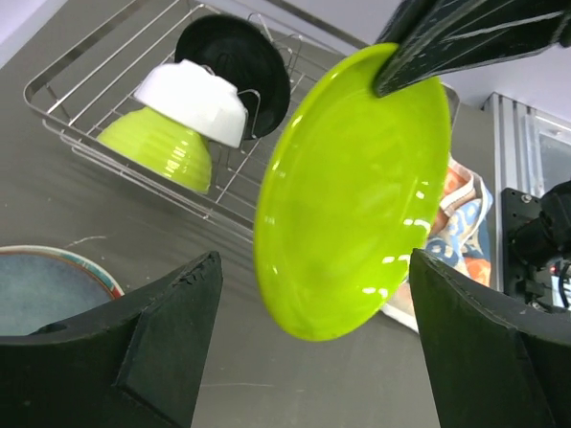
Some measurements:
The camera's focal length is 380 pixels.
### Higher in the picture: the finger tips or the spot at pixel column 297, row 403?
The finger tips.

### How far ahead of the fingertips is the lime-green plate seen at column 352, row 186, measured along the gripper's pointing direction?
Approximately 5.8 cm.

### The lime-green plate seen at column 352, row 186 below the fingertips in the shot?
No.

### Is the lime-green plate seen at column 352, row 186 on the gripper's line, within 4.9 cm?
yes

